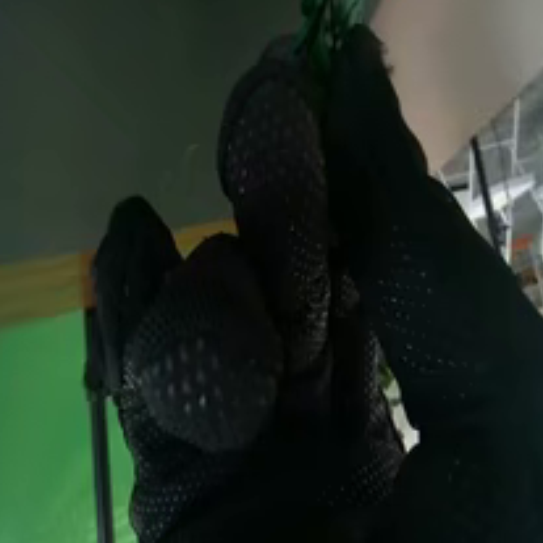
Find the depth of the spot at (216, 56).
Options: 2.0 in | 1.0 in | 3.8 in | 7.4 in
7.4 in

What's the z-distance of the spot at (203, 64) from the camera?
Options: 7.4 in | 13.2 in
7.4 in

distance camera the spot at (253, 27)
Options: 5.0 in | 7.1 in
7.1 in

